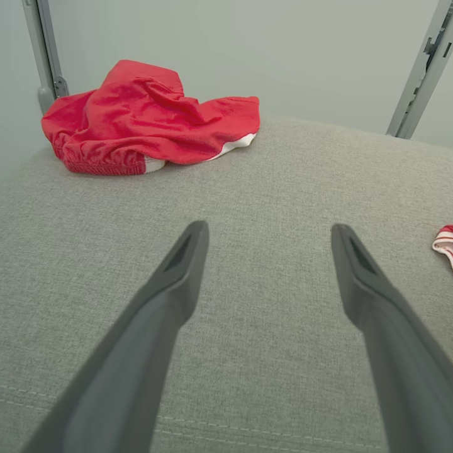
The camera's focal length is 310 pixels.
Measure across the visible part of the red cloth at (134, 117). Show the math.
Real size ≈ 26.8 cm
Endpoints: (43, 117), (258, 117)
Size in pixels = 258 − 43 = 215 px
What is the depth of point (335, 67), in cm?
80.6
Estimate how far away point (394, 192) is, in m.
0.357
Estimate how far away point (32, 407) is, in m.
0.177
